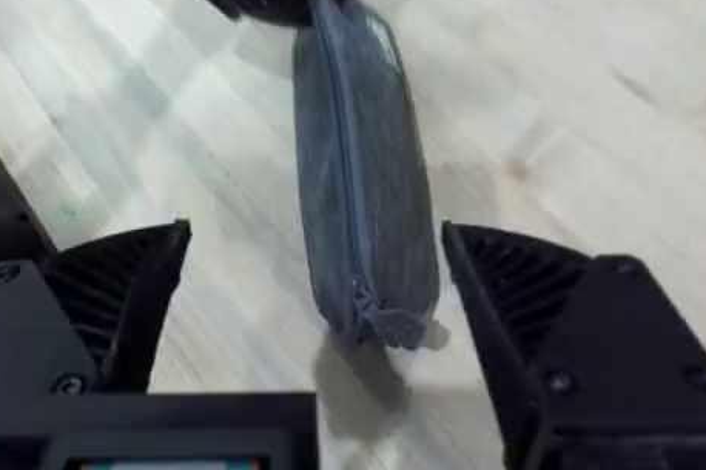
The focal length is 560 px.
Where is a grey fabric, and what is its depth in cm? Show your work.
Pixel: (359, 154)
Edge pixels: (344, 5), (380, 342)
Apparent size = √((380 - 344)² + (342 - 5)²) = 339 px
Real size ≈ 19.9 cm
Distance = focal length · real size / apparent size = 560 · 19.9 / 339 = 32.9 cm
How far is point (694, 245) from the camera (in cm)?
32.1
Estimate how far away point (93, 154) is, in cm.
47.6
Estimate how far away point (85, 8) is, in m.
0.515
